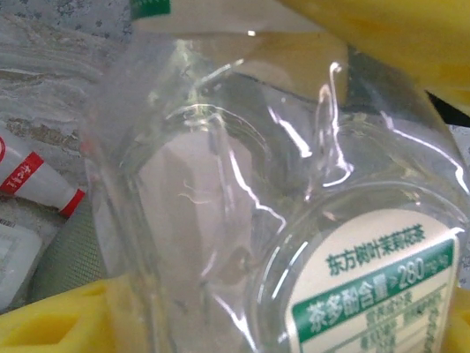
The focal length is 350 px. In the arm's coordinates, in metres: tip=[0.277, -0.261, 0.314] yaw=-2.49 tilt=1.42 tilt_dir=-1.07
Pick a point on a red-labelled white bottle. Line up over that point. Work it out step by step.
Red-labelled white bottle: at (15, 168)
Going straight down, the gripper lands at: (266, 296)
Gap right in the image ~ -0.092 m
Gap up in the image ~ 0.202 m
Image right, in the arm's axes = (cos(yaw), sin(yaw)) = (cos(-2.49), sin(-2.49)) = (-0.795, -0.606)
Image up, in the arm's axes = (-sin(yaw), cos(yaw)) = (0.606, -0.795)
Move = gap right * image right + gap up * image up = -0.092 * (-0.795, -0.606) + 0.202 * (0.606, -0.795) = (0.196, -0.105) m
Goal = tip + move = (0.277, -0.261) + (0.196, -0.105) = (0.473, -0.366) m
Length of the move = sqrt(0.196**2 + (-0.105)**2) = 0.222 m
Lined up already (within 0.02 m)? 0.222 >= 0.02, so no
